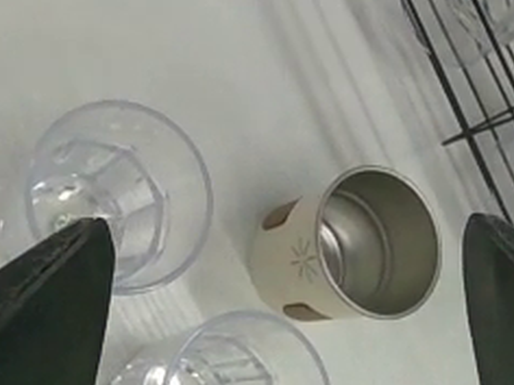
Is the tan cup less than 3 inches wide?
nope
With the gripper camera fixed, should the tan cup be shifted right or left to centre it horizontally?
left
